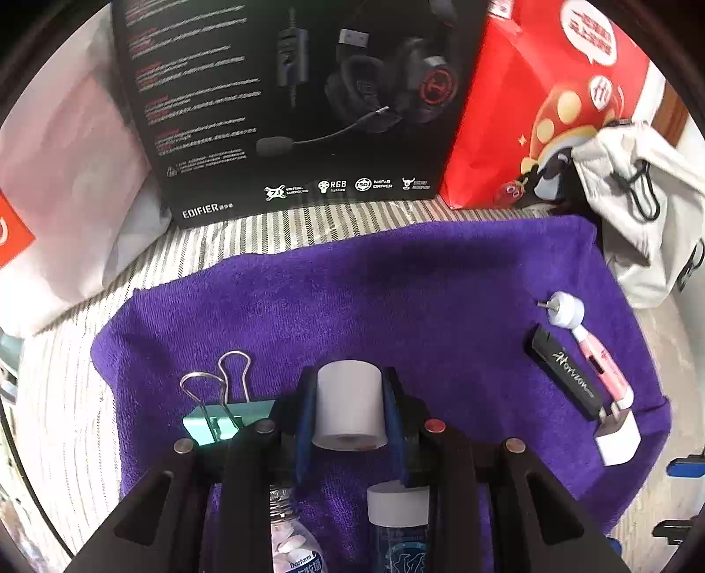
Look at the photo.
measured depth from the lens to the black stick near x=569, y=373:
12.0 cm.
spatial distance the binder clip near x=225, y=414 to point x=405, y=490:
7.5 cm.
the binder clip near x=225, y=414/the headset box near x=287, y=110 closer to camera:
The binder clip.
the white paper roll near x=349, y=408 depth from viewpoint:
9.5 cm.
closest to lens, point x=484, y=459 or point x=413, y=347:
Point x=484, y=459.
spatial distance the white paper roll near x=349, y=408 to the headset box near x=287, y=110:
15.4 cm.
